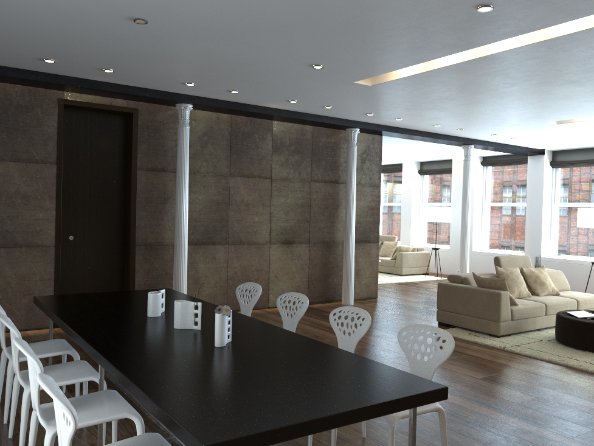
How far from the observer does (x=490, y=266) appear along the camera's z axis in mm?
12794

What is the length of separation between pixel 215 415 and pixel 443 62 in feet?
14.8

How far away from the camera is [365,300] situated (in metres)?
9.43

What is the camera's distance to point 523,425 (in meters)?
3.91

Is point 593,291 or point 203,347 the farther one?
point 593,291

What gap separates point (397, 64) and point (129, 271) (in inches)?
168

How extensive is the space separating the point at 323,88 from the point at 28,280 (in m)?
4.21

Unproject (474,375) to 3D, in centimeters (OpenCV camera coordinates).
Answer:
(168, 144, 511)

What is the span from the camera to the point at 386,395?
7.52ft

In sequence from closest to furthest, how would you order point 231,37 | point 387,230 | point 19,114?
1. point 231,37
2. point 19,114
3. point 387,230

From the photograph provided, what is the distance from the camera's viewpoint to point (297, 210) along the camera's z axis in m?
8.59

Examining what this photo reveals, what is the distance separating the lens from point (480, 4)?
381 centimetres

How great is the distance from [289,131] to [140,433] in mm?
6269

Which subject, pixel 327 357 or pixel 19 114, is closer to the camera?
pixel 327 357

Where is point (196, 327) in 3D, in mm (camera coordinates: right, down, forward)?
(-646, 669, 3447)

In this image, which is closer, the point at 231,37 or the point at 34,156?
the point at 231,37

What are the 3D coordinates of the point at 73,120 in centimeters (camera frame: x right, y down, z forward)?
(-285, -130, 686)

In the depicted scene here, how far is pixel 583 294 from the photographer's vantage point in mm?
8105

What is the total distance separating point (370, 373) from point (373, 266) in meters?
7.02

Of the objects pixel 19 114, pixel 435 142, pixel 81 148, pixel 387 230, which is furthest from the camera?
pixel 387 230

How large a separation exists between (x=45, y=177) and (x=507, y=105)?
19.6ft

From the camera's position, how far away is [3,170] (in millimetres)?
6230

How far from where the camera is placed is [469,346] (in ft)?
20.5
